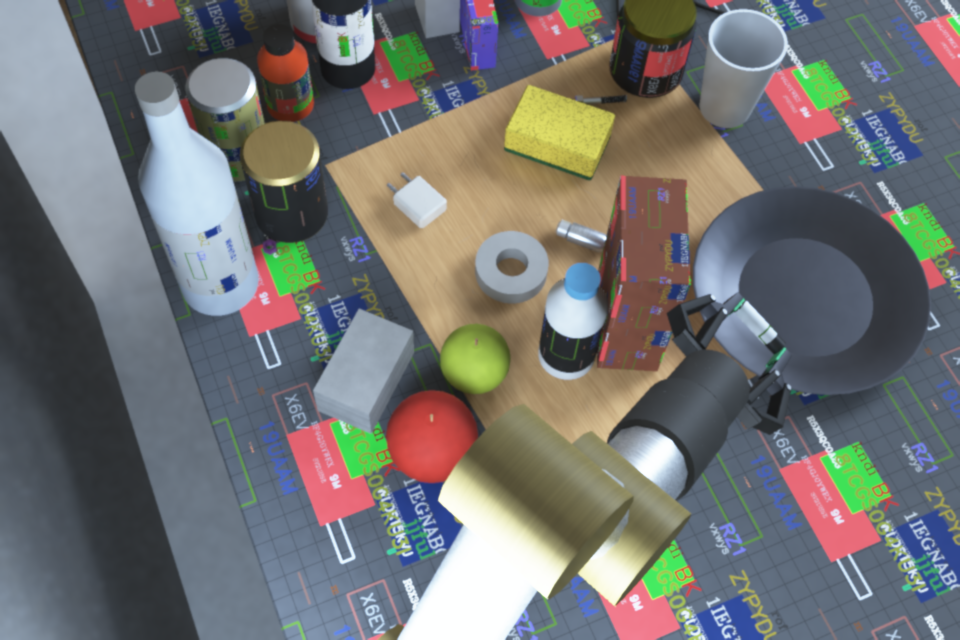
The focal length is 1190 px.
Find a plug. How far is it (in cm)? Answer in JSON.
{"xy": [581, 235], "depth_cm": 118.8}
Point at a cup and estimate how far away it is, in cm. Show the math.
Location: (742, 48)
Edges: (704, 116), (763, 14)
Apparent span = sqrt((763 - 704)^2 + (116 - 14)^2) = 118 px
Actual span ≈ 12.0 cm
Depth = focal length * actual span / apparent span = 1190 * 12.0 / 118 = 121.0 cm
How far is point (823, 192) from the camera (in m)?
1.214
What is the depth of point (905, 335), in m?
1.148
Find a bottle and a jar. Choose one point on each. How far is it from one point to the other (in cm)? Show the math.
Bottle: at (193, 205), depth ≈ 99.0 cm
Jar: at (652, 45), depth ≈ 121.9 cm
Difference across the image ≈ 45.4 cm
Depth difference = 121.9 - 99.0 = 22.9 cm
Total distance = sqrt(difference across the image^2 + depth difference^2) = sqrt(45.4^2 + 22.9^2) = 50.8 cm
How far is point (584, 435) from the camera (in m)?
0.788
